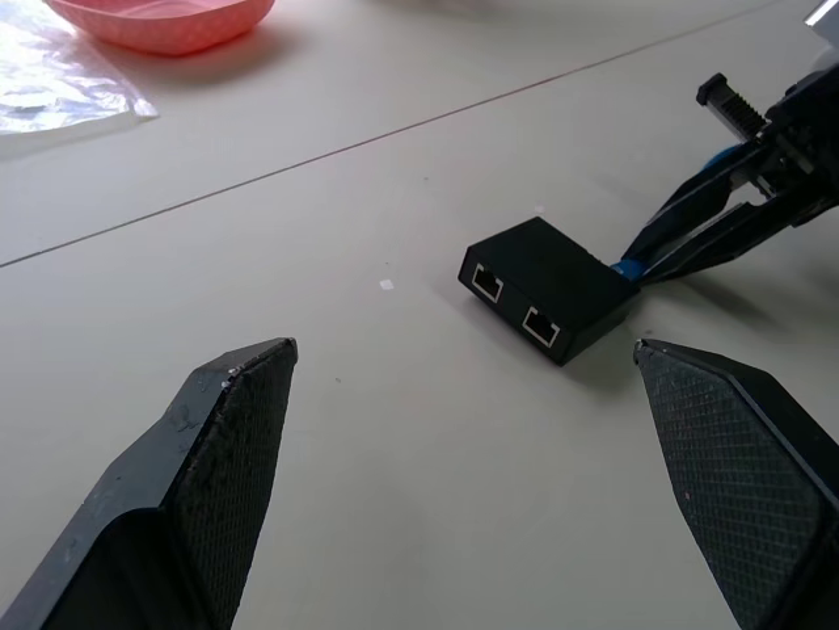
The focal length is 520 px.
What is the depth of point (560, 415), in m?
0.172
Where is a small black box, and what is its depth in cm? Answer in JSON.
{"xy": [528, 272], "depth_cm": 20.0}
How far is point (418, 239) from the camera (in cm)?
22.5
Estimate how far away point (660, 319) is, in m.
0.209
